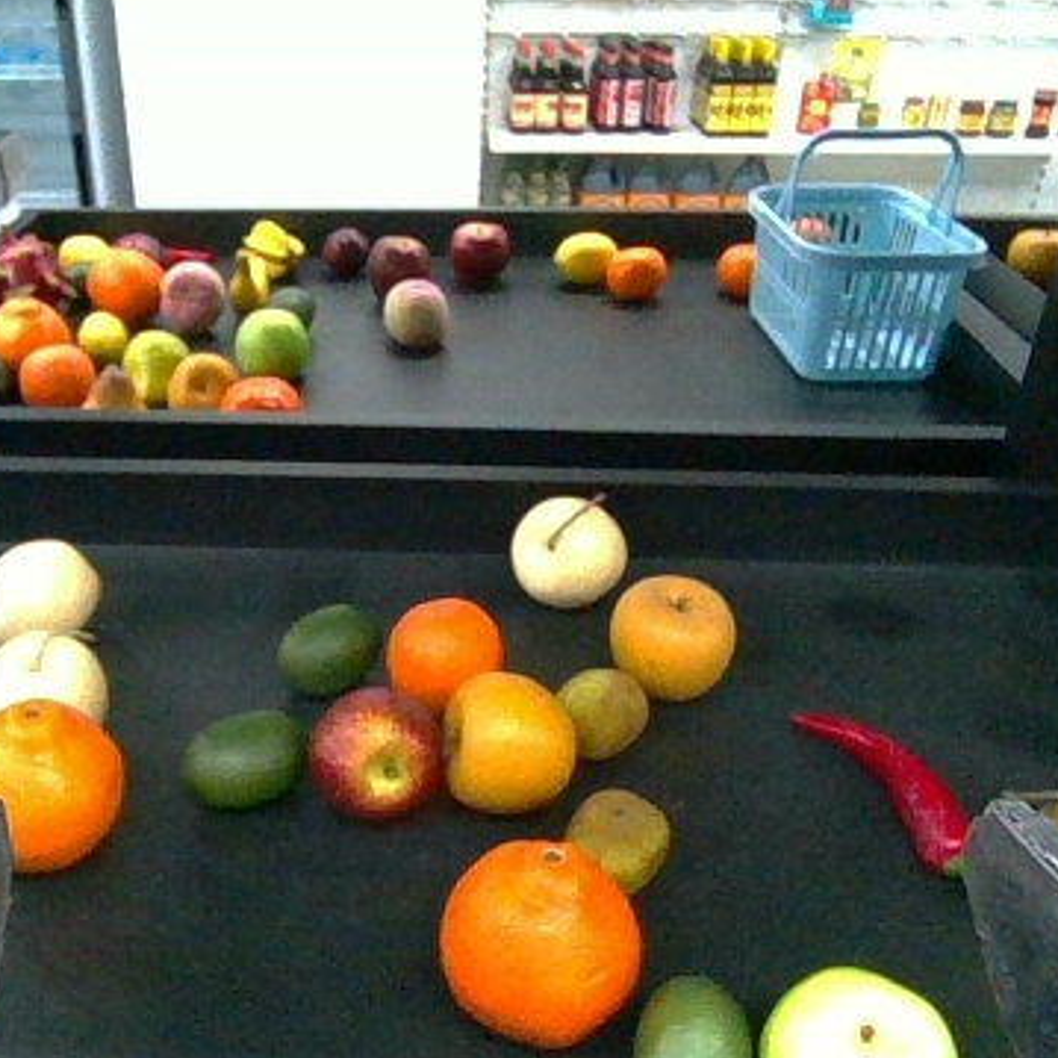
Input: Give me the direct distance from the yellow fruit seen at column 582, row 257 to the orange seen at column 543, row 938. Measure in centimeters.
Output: 121.5 cm
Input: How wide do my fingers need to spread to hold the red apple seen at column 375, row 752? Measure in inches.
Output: 3.0 in
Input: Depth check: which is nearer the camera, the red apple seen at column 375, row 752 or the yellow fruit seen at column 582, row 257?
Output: the red apple
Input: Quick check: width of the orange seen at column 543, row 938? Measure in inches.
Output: 3.8 in
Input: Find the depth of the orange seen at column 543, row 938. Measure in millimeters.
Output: 545 mm
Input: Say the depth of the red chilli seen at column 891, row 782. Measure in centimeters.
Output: 71.5 cm
